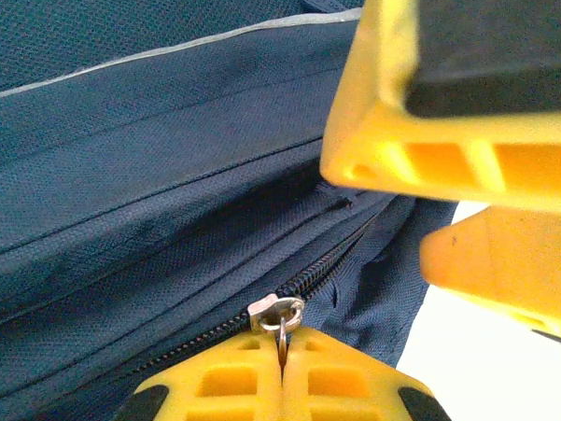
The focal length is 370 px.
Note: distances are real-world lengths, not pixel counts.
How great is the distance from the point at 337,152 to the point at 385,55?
19 mm

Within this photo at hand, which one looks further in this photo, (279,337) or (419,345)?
(419,345)

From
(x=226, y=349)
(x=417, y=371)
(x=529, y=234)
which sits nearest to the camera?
(x=226, y=349)

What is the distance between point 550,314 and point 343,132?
0.08 meters

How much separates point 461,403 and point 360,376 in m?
0.23

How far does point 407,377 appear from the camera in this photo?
2.67 inches

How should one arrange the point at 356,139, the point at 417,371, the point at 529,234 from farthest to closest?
1. the point at 417,371
2. the point at 529,234
3. the point at 356,139

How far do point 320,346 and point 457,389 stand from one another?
0.718 ft

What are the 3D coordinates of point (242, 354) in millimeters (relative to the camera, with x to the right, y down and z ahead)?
(-8, 30, 76)

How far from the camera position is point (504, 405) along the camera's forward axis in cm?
25.7

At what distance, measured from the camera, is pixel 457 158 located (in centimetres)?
4.5

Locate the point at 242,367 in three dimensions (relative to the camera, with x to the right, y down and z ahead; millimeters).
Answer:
(-8, 31, 72)

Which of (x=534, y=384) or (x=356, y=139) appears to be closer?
(x=356, y=139)

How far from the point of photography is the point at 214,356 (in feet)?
0.25

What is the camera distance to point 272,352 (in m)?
0.08

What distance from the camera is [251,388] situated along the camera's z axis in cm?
7.1

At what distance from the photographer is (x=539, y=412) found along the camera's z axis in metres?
0.27

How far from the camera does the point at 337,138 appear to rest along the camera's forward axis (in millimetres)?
63

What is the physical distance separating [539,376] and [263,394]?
1.022ft

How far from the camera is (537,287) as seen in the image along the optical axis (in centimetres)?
9.7

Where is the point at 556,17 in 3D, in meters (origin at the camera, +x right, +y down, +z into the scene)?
(0.025, -0.018, 0.034)

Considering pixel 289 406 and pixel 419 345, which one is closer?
pixel 289 406
